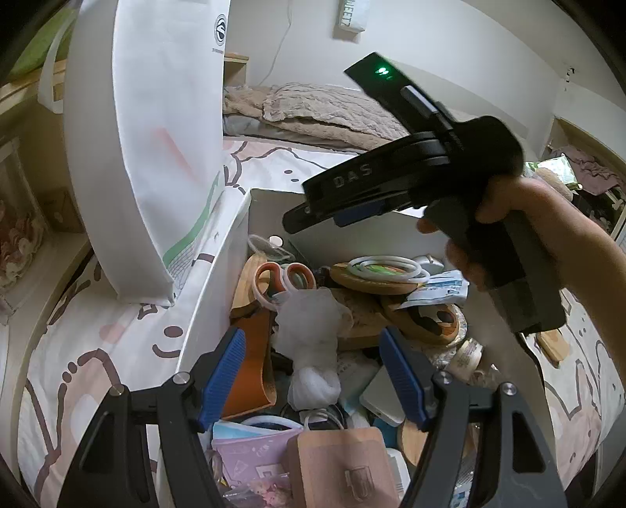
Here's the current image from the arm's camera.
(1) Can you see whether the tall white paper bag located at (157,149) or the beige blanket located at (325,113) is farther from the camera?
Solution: beige blanket
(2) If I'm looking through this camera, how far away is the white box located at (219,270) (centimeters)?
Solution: 16.2
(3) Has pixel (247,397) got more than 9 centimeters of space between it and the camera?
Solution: yep
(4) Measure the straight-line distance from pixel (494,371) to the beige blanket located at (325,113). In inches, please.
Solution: 30.6
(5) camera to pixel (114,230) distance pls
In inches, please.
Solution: 6.5
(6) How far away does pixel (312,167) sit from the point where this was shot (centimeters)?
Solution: 55.7
